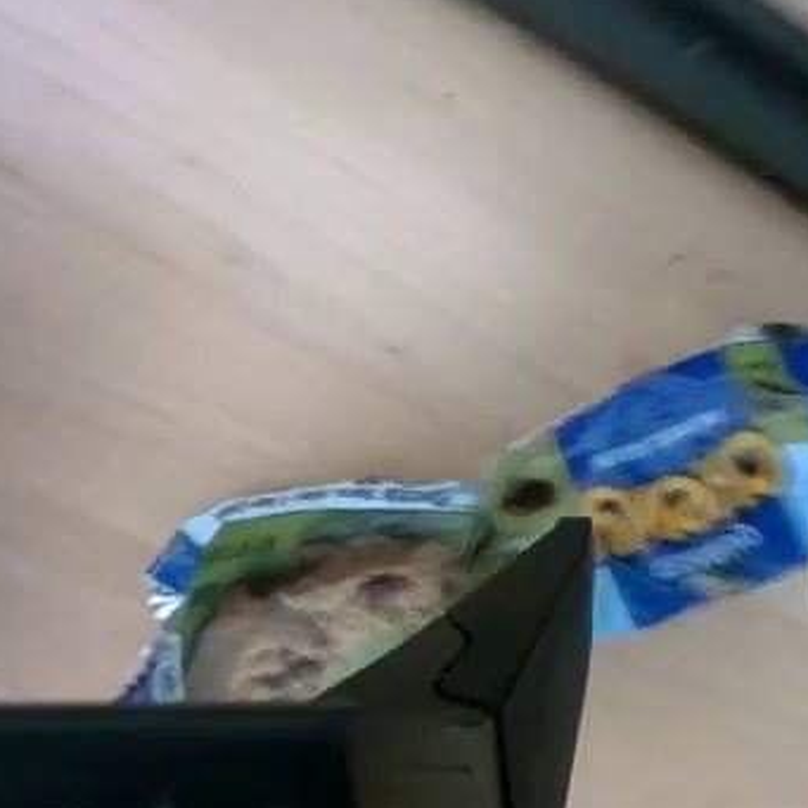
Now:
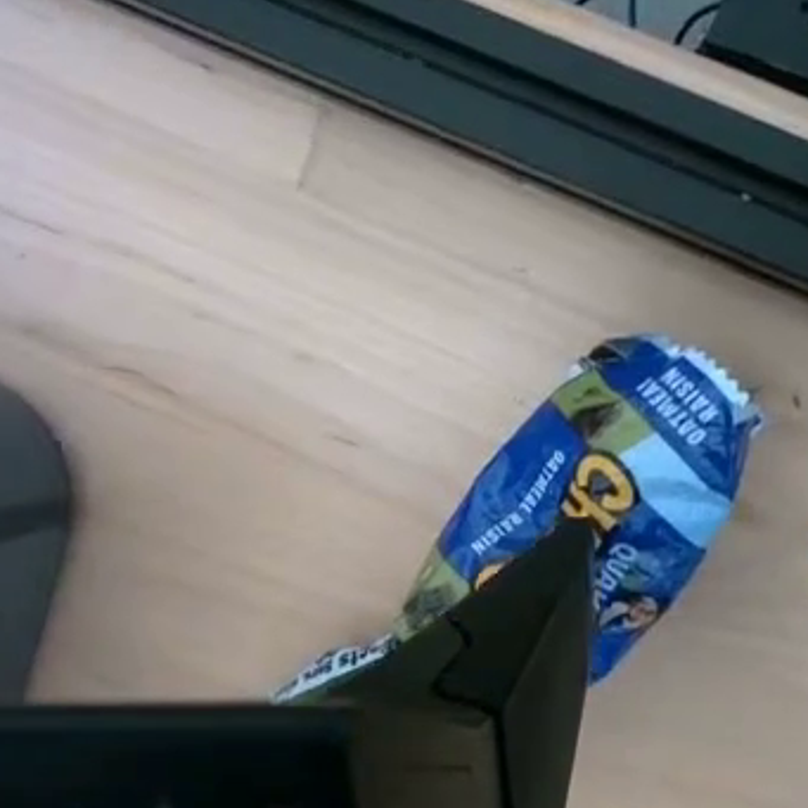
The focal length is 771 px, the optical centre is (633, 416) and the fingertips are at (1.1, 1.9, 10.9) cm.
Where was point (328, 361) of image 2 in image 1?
[218, 169]
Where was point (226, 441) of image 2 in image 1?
[90, 243]
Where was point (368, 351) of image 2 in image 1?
[268, 165]
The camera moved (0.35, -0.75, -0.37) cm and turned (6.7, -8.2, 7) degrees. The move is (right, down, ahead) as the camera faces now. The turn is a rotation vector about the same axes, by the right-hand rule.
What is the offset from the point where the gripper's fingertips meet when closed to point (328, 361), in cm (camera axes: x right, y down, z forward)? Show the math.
Match in image 1: (218, 169)
Lens distortion: small
Corrected for the turn = (218, 169) rotated by (-6.7, 8.2, -7) degrees = (340, 318)
Disparity in y = 318 − 361 = -43 px
Pixels from centre = 318 − 416 = -98 px
Depth = (focal length × move down − pixels from centre × move ahead) / disparity = (771 × (-0.75) − (-98) × (-0.37)) / (-43) = (-578.25 − 36.26) / (-43) = -614.51 / (-43) = 14.3 cm
Right of the camera = (x − centre x) × depth / focal length = (328 − 633) × 14.3 / 771 = -5.7 cm
Down from the camera = (y − centre y) × depth / focal length = (361 − 416) × 14.3 / 771 = -1.0 cm
From the fingertips = (right, down, depth) − fingertips = (-5.7, -1.0, 14.3) − (1.1, 1.9, 10.9) = (-6.8, -2.9, 3.4) cm
Between the fingers? no
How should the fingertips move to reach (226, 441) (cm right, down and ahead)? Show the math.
Match in image 1: (90, 243)
Lens distortion: small
Corrected for the turn = (90, 243) rotated by (-6.7, 8.2, -7) degrees = (237, 400)
Disparity in y = 400 − 441 = -41 px
Pixels from centre = 400 − 416 = -16 px
Depth = (focal length × move down − pixels from centre × move ahead) / disparity = (771 × (-0.75) − (-16) × (-0.37)) / (-41) = (-578.25 − 5.92) / (-41) = -584.17 / (-41) = 14.2 cm
Right of the camera = (x − centre x) × depth / focal length = (226 − 633) × 14.2 / 771 = -7.5 cm
Down from the camera = (y − centre y) × depth / focal length = (441 − 416) × 14.2 / 771 = 0.5 cm
From the fingertips = (right, down, depth) − fingertips = (-7.5, 0.5, 14.2) − (1.1, 1.9, 10.9) = (-8.6, -1.4, 3.3) cm
Between the fingers? no
